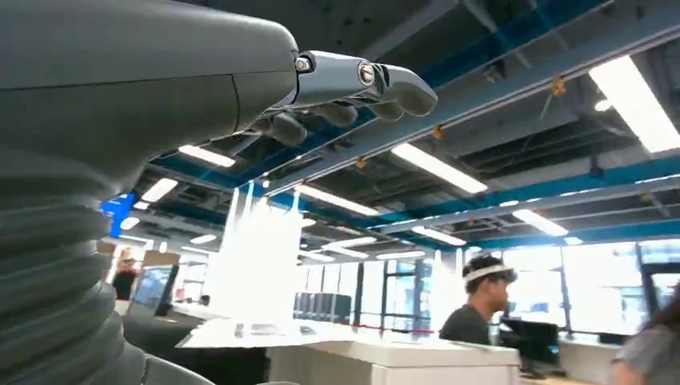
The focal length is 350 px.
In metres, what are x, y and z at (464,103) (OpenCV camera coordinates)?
(0.996, -0.730, 2.754)

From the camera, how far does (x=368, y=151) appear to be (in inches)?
136.05

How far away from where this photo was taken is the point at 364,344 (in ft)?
1.00

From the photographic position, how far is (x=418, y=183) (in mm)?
4542

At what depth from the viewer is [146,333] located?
0.52 m

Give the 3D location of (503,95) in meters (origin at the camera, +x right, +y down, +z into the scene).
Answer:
(1.191, -0.726, 2.515)

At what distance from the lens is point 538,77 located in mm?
2366

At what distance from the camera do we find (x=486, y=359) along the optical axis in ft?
1.18

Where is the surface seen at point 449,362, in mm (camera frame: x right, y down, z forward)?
(105, 159, 328)

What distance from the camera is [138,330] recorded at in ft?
1.73

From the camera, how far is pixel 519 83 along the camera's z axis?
2456 mm

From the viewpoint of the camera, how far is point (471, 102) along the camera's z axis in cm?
271.0
